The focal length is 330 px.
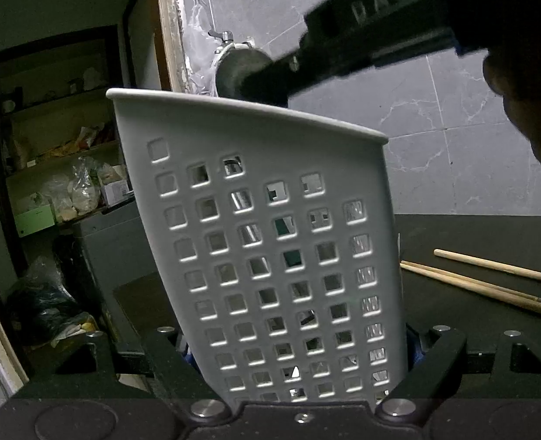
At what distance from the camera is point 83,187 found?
72.09 inches

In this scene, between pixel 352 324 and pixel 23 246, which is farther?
pixel 23 246

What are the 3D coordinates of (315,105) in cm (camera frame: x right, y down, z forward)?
(9.4, -25.2, 68.5)

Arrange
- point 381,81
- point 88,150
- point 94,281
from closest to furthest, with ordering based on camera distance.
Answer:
point 381,81 → point 94,281 → point 88,150

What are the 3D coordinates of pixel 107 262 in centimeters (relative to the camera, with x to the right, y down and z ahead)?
(-61.1, 15.0, 110.5)

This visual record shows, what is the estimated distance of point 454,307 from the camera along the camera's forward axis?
234 millimetres

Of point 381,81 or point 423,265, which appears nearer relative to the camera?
point 423,265

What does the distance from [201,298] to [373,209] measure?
5.6 centimetres

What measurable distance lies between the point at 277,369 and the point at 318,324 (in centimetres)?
2.2

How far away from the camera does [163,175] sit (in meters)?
0.087

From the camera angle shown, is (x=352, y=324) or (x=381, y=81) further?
(x=381, y=81)

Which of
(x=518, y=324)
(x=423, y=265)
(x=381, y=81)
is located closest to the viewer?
(x=518, y=324)

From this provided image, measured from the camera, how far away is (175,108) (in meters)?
0.082

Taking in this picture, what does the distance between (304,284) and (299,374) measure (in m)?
0.032

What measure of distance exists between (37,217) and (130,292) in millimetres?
1557

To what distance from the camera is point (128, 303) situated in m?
0.458

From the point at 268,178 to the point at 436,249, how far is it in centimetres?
33.7

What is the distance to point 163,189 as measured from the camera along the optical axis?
88 millimetres

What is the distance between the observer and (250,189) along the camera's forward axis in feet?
0.286

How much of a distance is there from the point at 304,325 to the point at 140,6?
205.4cm

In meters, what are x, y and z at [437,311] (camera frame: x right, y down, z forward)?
(0.137, 0.075, 0.238)

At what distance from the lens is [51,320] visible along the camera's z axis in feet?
4.311

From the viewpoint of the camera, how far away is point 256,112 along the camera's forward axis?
81mm
